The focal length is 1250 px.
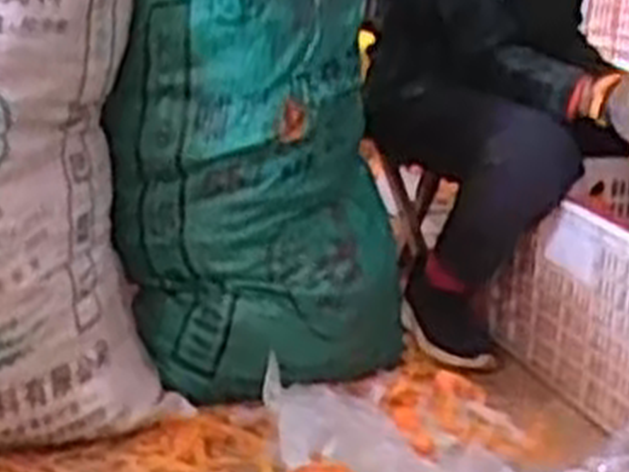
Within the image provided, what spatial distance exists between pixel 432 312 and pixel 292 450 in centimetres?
48.8

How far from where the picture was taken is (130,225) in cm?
159.7

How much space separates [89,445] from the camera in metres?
1.486

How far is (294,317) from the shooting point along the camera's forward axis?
160.5cm

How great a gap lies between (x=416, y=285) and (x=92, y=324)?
0.621m

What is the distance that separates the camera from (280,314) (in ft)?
5.224

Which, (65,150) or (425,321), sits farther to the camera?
(425,321)

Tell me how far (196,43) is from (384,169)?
28.25 inches

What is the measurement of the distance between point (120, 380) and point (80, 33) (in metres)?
0.412

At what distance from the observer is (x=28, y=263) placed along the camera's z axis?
1.418 meters

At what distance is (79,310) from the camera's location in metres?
1.471

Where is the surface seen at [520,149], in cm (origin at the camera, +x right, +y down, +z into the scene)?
(27.4, -11.5, 165.4)

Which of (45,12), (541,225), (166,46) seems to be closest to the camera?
(45,12)

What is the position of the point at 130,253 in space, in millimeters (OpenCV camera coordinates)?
(-232, 21, 1612)

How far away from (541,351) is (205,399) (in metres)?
0.517

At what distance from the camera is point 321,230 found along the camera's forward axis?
5.319 ft

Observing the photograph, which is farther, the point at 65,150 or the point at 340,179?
the point at 340,179

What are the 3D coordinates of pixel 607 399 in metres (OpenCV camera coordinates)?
(0.386, 0.215, 1.650)

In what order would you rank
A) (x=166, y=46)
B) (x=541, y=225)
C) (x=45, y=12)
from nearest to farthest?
(x=45, y=12), (x=166, y=46), (x=541, y=225)

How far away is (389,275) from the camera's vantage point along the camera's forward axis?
5.736 ft

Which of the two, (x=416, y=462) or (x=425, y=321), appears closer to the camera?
(x=416, y=462)

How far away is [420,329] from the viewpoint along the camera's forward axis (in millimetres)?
1913

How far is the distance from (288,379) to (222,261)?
0.564 ft
